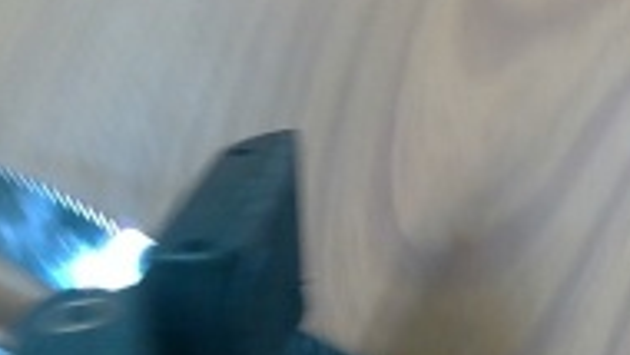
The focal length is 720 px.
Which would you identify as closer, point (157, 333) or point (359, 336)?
point (157, 333)

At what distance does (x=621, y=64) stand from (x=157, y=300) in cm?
11.7

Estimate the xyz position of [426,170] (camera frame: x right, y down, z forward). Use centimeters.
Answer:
(2.3, -0.1, 14.6)

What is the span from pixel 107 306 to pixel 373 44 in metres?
0.093

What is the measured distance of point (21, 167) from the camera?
0.149m

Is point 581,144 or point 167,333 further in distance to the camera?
point 581,144

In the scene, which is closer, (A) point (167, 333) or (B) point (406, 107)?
(A) point (167, 333)

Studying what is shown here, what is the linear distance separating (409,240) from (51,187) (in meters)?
0.070

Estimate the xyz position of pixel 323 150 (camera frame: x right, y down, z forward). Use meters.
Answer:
(0.002, -0.005, 0.148)

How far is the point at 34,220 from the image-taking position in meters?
0.146

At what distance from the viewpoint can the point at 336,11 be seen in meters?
0.156

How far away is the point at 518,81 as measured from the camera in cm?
15.0

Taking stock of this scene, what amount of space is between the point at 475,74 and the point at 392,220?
37 mm

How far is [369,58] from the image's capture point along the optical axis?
0.153 metres

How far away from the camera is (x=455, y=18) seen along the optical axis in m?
0.155

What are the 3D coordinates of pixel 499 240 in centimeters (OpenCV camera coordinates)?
(3.7, 1.3, 14.1)

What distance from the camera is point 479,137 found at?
0.147m

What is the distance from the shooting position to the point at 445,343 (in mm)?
136

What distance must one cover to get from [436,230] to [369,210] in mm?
14

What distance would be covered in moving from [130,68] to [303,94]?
35 millimetres

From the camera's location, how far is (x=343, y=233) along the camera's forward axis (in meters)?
0.143
